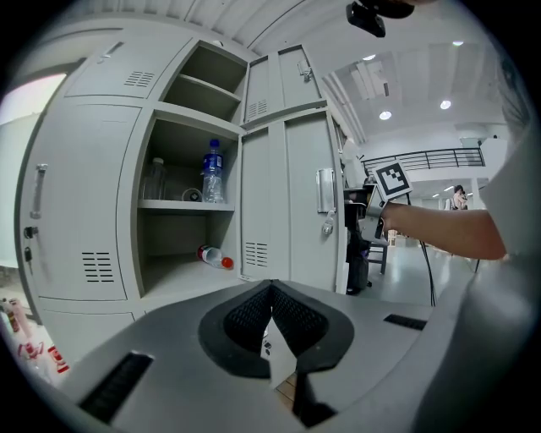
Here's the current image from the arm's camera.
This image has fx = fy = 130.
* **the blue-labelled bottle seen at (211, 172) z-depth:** 377 mm.
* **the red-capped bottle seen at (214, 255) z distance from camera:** 447 mm.
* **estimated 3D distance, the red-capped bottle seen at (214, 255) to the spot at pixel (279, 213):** 319 mm.
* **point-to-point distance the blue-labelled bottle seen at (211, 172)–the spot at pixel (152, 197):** 230 mm.
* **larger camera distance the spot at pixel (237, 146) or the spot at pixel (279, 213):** The spot at pixel (237, 146).
